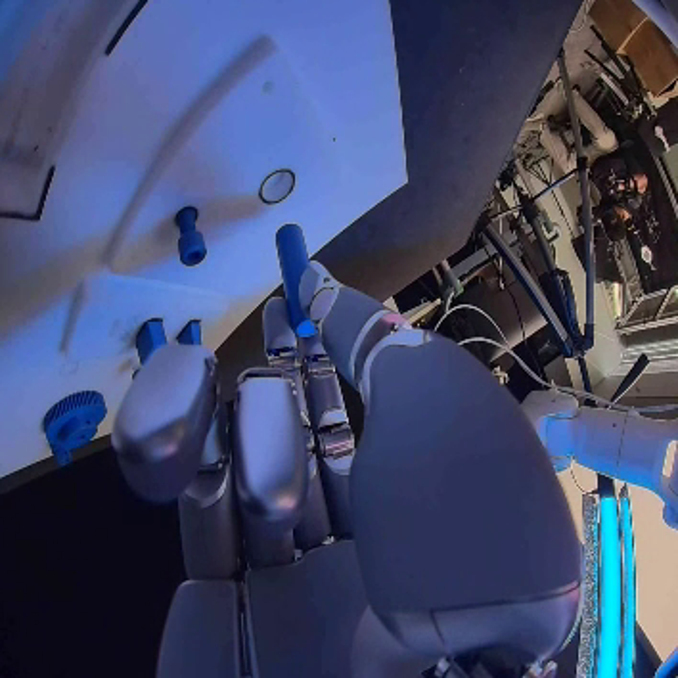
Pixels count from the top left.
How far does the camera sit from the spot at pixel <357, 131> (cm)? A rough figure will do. It's roughly 14 cm from the lens.
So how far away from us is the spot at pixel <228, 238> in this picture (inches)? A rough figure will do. Around 6 in.
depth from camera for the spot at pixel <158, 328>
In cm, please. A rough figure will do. The depth is 16 cm.
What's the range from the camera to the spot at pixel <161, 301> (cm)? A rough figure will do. 15 cm or so.
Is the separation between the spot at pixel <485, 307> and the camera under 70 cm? no
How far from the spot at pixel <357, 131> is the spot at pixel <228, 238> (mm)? The distance is about 93 mm.
